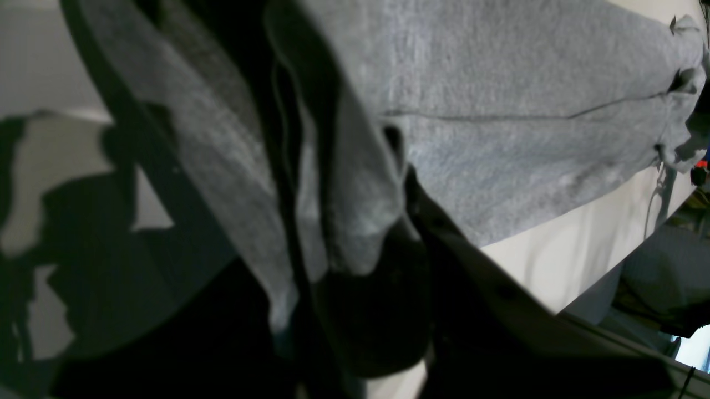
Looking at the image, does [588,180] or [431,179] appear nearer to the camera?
[431,179]

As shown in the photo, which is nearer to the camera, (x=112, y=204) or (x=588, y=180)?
(x=112, y=204)

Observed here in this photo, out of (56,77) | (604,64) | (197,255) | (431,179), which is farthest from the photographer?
(604,64)

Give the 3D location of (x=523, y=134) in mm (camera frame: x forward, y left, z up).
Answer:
(186, -101, 42)

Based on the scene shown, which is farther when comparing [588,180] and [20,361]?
[588,180]

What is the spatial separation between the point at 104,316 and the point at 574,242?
14.70 inches

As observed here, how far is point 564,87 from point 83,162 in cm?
27.6

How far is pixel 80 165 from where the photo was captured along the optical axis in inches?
3.38

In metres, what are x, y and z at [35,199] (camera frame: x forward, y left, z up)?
(0.081, 0.089, 0.001)

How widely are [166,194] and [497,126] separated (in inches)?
6.54

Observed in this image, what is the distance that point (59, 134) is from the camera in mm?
81

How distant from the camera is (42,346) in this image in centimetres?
8.8

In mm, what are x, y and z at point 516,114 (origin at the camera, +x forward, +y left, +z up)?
(190, -98, 56)

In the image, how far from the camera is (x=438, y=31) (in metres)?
0.15

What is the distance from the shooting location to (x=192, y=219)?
10.4cm

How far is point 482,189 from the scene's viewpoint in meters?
0.18

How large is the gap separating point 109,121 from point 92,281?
1.97 inches

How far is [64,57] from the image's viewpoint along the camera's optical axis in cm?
7.9

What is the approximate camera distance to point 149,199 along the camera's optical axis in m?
0.10

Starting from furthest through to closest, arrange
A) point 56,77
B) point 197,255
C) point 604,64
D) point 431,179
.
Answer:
1. point 604,64
2. point 431,179
3. point 197,255
4. point 56,77

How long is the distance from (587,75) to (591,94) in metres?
0.02

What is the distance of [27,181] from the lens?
7.9cm

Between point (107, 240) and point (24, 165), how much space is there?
1.12 inches
